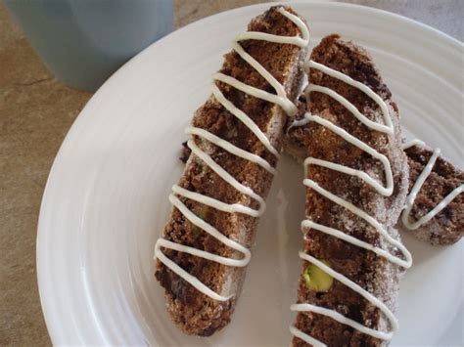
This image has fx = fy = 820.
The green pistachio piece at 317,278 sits 27.5 centimetres from the camera.
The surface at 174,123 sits 32.8 centimetres from the camera.
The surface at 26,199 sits 33.5 centimetres from the camera.
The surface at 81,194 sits 31.0 centimetres from the camera.
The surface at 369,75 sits 29.4 centimetres from the camera.
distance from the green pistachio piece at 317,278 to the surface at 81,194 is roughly 9.6 centimetres
